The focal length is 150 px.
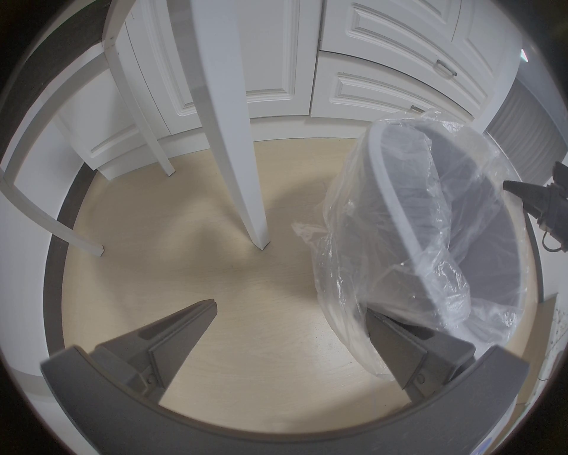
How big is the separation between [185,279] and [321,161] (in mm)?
450

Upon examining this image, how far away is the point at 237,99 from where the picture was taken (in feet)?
0.236

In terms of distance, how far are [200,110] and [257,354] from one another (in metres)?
0.332

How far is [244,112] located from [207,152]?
17.37 inches

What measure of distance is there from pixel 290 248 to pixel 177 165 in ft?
1.420

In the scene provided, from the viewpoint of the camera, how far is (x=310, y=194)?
0.363m

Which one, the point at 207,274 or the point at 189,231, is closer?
the point at 207,274

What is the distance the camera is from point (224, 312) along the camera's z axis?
0.252 metres

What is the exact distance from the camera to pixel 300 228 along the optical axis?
1.047 feet

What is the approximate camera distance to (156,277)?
0.271 m

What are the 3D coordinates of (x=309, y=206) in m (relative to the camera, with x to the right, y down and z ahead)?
(0.060, -0.051, 0.350)

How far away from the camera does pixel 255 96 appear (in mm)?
308

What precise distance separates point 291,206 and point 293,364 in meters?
0.319

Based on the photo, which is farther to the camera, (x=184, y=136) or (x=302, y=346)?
(x=184, y=136)

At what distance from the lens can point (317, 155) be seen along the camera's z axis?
42.4cm

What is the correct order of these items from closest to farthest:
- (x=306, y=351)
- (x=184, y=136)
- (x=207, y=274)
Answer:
1. (x=306, y=351)
2. (x=207, y=274)
3. (x=184, y=136)

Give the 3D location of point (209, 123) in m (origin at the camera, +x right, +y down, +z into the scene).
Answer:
(-0.047, -0.066, 0.079)

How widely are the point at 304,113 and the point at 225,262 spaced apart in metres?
0.433

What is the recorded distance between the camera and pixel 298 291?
273mm

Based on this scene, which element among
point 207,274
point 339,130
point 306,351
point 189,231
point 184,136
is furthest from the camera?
point 339,130

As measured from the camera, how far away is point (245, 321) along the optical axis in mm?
248

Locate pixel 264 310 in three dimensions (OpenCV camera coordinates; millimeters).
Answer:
(-36, 150, 257)

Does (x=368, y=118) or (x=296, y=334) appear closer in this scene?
(x=296, y=334)
